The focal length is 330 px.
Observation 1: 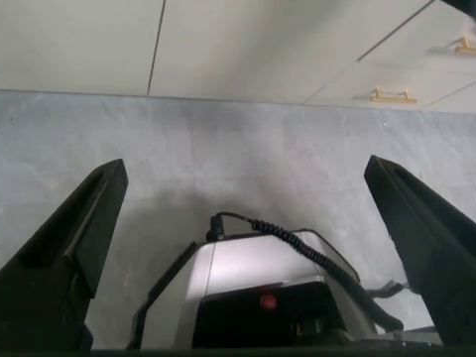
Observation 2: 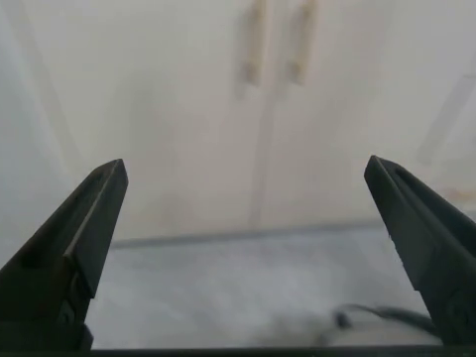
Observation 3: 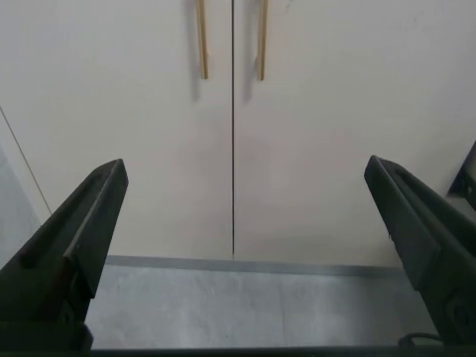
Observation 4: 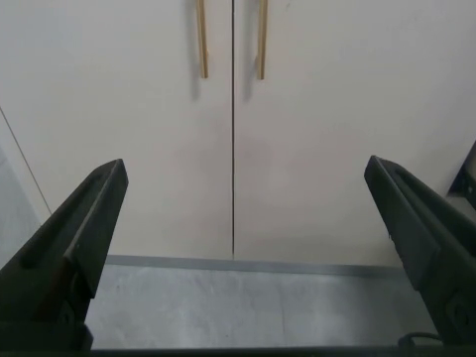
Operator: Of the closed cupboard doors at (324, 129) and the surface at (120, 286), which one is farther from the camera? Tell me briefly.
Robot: It would be the surface at (120, 286).
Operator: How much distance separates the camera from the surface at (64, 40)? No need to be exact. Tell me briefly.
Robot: About 46cm from the camera.
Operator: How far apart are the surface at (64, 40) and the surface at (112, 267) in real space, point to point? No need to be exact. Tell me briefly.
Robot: Around 58cm, point to point.
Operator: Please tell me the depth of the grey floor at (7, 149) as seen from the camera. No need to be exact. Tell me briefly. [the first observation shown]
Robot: That's 68cm.
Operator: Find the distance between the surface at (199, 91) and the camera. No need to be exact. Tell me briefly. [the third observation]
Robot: 50cm from the camera.
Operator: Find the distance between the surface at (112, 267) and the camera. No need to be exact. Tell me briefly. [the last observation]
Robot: Somewhere near 84cm.
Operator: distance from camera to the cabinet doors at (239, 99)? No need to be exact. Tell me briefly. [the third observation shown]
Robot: 51cm.
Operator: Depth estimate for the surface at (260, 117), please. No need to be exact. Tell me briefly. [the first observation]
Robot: It's roughly 91cm from the lens.
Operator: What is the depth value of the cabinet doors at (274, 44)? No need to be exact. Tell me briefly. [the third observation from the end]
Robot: Roughly 55cm from the viewpoint.
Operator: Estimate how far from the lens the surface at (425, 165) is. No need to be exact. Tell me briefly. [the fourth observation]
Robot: 57cm or so.
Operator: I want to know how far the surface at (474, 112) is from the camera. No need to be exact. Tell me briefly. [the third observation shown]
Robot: 51cm or so.
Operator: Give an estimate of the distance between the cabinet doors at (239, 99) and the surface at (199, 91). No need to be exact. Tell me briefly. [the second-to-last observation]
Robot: Best guess: 6cm.
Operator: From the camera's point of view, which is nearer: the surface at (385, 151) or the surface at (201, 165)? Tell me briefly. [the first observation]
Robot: Should be the surface at (201, 165).
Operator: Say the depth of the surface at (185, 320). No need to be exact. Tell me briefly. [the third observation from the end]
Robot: Roughly 80cm.
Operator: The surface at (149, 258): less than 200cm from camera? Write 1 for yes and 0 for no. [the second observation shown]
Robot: 1
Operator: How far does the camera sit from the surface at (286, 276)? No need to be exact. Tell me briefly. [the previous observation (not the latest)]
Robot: 83cm or so.
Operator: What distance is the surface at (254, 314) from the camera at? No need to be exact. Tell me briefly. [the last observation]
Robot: Around 75cm.
